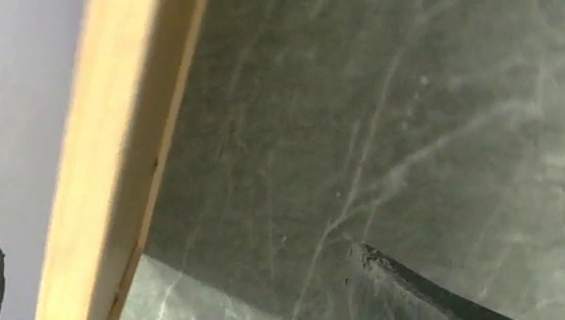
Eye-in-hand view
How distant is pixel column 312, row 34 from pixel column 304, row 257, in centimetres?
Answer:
16.1 cm
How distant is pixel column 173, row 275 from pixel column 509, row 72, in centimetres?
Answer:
35.1 cm
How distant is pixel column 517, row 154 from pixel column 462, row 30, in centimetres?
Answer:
7.6 cm
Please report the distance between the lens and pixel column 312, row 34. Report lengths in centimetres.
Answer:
42.1 cm
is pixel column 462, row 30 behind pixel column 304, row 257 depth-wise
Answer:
no
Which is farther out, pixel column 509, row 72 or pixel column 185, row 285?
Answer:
pixel column 185, row 285
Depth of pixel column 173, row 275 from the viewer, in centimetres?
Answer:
54.9 cm
